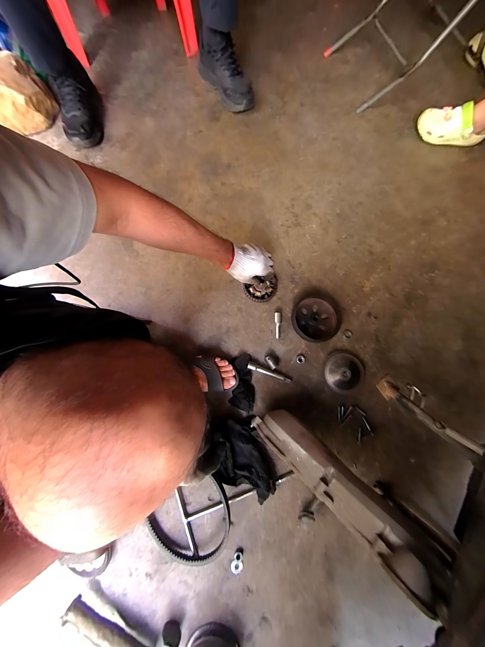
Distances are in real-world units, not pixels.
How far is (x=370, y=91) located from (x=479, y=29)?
56.3 cm

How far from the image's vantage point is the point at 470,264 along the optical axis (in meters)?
0.675

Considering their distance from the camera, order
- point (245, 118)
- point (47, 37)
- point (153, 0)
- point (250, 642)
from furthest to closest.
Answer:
point (153, 0) > point (245, 118) > point (47, 37) > point (250, 642)

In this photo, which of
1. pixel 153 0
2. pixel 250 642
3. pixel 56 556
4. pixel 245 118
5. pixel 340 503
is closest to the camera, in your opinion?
pixel 56 556

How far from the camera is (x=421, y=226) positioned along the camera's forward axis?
0.704 metres

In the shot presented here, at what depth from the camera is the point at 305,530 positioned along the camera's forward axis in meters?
0.522

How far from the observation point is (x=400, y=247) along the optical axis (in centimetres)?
68.8

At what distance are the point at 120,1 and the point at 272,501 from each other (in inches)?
79.26

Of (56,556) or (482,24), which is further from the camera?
(482,24)

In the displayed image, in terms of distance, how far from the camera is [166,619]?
1.628ft

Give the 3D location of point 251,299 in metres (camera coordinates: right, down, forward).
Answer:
(0.028, -0.071, 0.619)

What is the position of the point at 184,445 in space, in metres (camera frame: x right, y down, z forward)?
(-0.040, 0.085, 0.144)

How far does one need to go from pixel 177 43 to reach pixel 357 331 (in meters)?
1.376

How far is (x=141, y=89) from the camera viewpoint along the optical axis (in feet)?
2.667

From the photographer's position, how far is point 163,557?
51.4 cm

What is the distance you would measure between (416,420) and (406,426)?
34 millimetres

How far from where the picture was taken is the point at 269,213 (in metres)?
0.692

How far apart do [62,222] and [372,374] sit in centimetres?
72.3

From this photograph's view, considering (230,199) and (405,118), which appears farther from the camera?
(405,118)

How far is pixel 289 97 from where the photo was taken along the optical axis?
802 mm

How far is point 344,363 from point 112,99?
129.4 centimetres

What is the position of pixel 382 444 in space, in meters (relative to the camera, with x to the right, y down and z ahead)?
(0.390, 0.335, 0.573)

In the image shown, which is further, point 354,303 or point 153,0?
point 153,0
